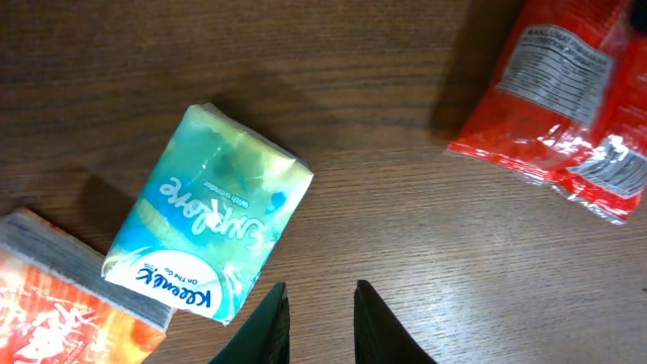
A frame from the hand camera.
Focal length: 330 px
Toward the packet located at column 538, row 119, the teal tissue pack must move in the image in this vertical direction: up.
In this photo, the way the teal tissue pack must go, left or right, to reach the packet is right.
